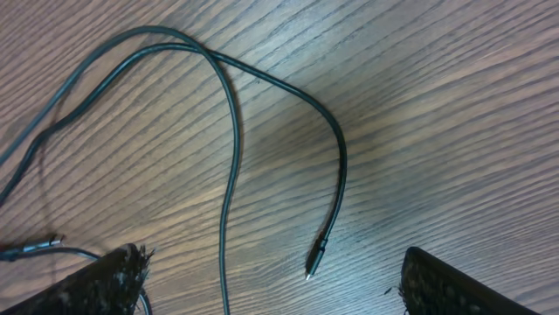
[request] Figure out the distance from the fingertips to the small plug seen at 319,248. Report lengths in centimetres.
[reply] 12.4 centimetres.
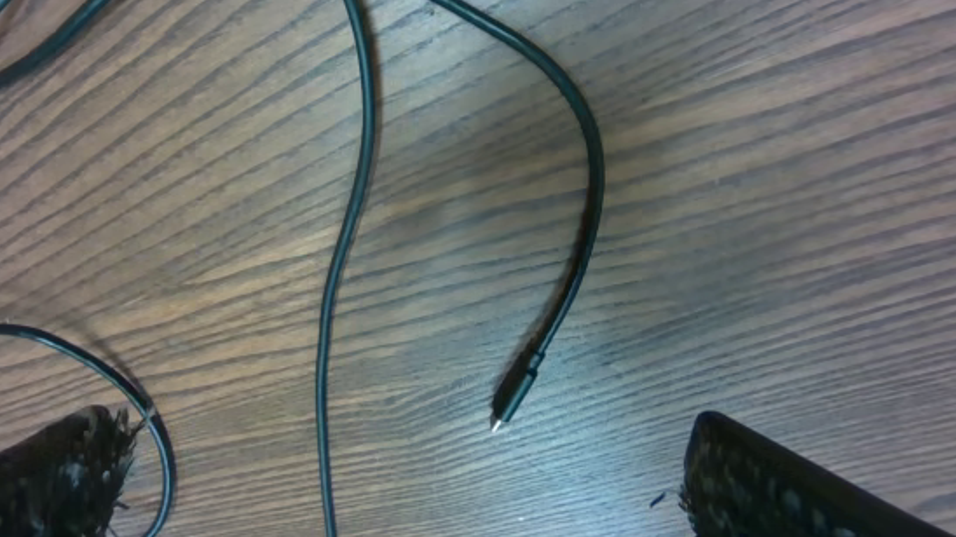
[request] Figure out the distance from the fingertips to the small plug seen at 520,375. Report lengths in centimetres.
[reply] 11.6 centimetres.
